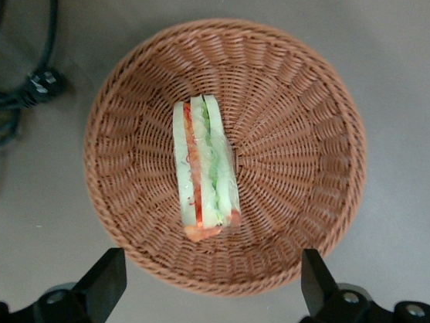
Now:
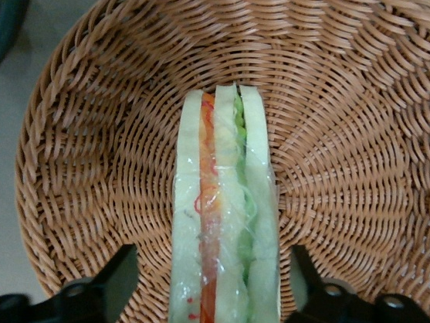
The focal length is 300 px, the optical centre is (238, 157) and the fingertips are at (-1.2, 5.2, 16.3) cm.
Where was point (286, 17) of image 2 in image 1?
[223, 53]
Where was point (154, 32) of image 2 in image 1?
[150, 73]
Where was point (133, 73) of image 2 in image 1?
[141, 97]
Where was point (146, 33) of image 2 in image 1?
[146, 74]
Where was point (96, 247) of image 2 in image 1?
[133, 207]
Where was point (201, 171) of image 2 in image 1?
[187, 143]
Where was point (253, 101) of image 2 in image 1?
[212, 103]
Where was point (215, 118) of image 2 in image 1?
[191, 115]
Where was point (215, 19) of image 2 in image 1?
[184, 60]
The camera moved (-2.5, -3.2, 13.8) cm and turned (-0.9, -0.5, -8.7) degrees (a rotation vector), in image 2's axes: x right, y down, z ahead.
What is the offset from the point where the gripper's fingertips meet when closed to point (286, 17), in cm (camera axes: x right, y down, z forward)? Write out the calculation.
Match in image 1: (223, 53)
Lens distortion: small
Corrected for the turn = (223, 53) rotated by (0.9, 0.5, 8.7) degrees = (242, 47)
Shift in x = 242 - 286 = -44 px
Pixels from centre = 242 - 238 = 4 px
Depth = (focal length * move right - pixels from centre * move ahead) / shift = (300 * (-2.5) - 4 * 13.8) / (-44) = (-750 - 55.2) / (-44) = -805.2 / (-44) = 18.3 cm
Right of the camera = (x - centre x) * depth / focal length = (286 - 238) * 18.3 / 300 = 2.9 cm
Down from the camera = (y - centre y) * depth / focal length = (17 - 157) * 18.3 / 300 = -8.5 cm
From the fingertips = (right, down, depth) - fingertips = (2.9, -8.5, 18.3) - (-1.2, 5.2, 16.3) = (4.1, -13.7, 2.0) cm
Between the fingers? no
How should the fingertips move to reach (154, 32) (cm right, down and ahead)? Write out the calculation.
Match in image 1: (150, 73)
Lens distortion: small
Corrected for the turn = (150, 73) rotated by (0.9, 0.5, 8.7) degrees = (166, 56)
Shift in y = 56 - 32 = 24 px
Pixels from centre = 56 - 157 = -101 px
Depth = (focal length * move down - pixels from centre * move ahead) / shift = (300 * (-3.2) - (-101) * 13.8) / 24 = (-960 - (-1393.8)) / 24 = 433.8 / 24 = 18.1 cm
Right of the camera = (x - centre x) * depth / focal length = (154 - 238) * 18.1 / 300 = -5.1 cm
Down from the camera = (y - centre y) * depth / focal length = (32 - 157) * 18.1 / 300 = -7.5 cm
From the fingertips = (right, down, depth) - fingertips = (-5.1, -7.5, 18.1) - (-1.2, 5.2, 16.3) = (-3.9, -12.7, 1.8) cm
Between the fingers? no
